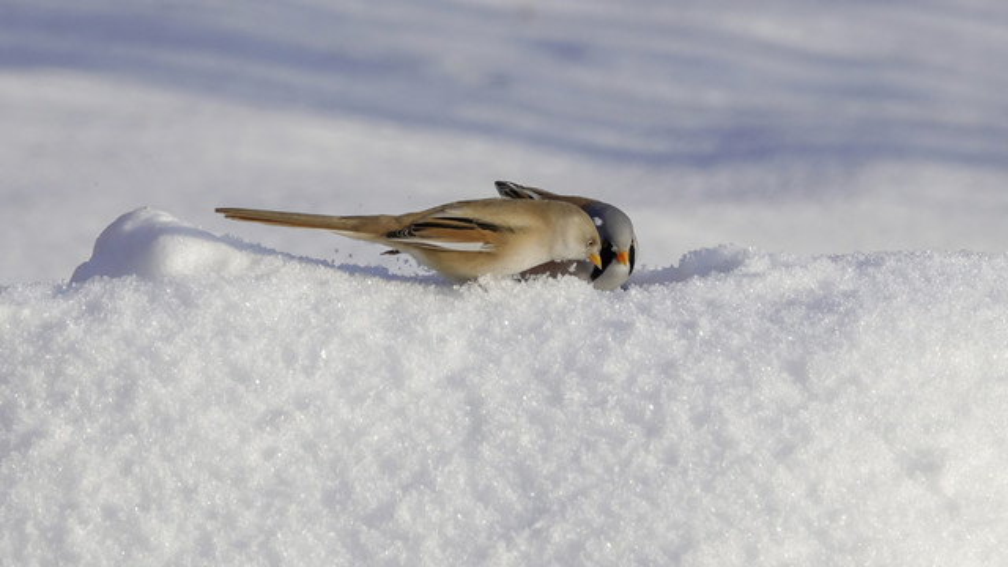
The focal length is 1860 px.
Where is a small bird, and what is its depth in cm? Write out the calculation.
Pixel: (465, 233)
Opposite edges: (219, 211), (597, 240)
Apparent span = √((597 − 219)² + (240 − 211)²) = 379 px
Physical span ≈ 15.5 cm
Depth = focal length × physical span / apparent span = 1860 × 15.5 / 379 = 76.1 cm
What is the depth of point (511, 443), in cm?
67.4
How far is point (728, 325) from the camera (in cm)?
73.2
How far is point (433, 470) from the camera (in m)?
0.665
